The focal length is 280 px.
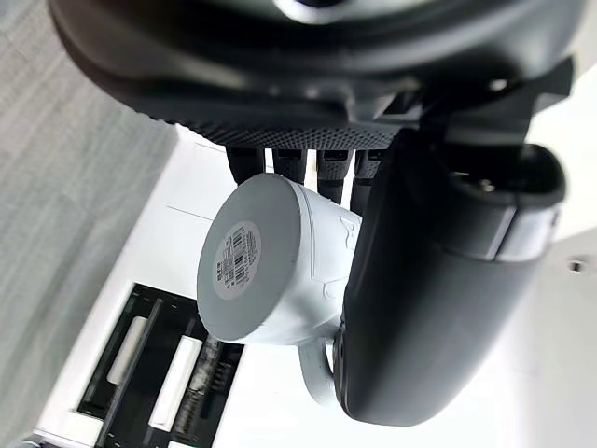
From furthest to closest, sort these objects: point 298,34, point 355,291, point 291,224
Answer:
point 291,224 > point 355,291 > point 298,34

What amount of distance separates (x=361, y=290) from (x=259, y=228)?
5.4cm

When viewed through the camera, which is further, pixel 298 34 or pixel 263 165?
pixel 263 165

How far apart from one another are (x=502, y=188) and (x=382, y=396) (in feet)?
0.167

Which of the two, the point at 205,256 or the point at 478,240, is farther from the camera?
the point at 205,256

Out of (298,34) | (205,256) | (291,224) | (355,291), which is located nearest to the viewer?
(298,34)

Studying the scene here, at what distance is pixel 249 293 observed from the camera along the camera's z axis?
0.305ft

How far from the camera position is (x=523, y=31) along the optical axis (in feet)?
0.132

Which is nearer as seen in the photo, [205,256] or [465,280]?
[465,280]

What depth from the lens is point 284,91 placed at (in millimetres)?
48

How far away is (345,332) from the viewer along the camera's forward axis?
67 millimetres

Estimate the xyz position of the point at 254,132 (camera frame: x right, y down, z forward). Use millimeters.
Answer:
(-16, -28, 76)

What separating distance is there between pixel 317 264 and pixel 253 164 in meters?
0.062

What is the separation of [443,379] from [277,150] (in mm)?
107

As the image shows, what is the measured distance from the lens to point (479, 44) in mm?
41

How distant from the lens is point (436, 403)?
66mm

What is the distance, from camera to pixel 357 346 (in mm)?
63

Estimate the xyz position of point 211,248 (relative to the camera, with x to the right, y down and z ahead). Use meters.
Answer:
(-0.044, 0.005, 0.121)

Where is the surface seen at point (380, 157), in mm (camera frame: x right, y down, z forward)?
(29, -34, 120)

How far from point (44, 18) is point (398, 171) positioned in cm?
116.8

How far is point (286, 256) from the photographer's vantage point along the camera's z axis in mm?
86

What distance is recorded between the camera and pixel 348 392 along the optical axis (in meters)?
0.069

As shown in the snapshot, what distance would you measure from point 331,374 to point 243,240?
5.7 centimetres
